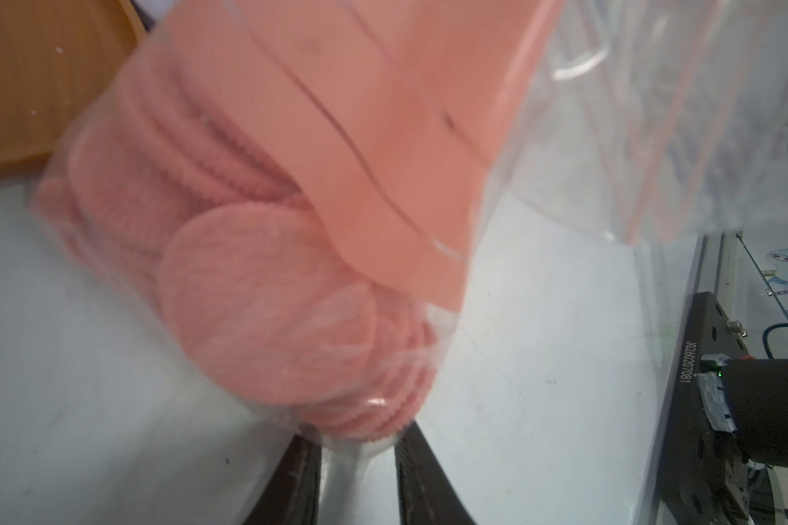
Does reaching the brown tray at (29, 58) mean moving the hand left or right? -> left
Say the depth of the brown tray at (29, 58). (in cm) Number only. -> 8.7
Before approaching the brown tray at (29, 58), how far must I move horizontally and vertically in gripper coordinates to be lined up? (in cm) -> left by 9.6, up by 9.8
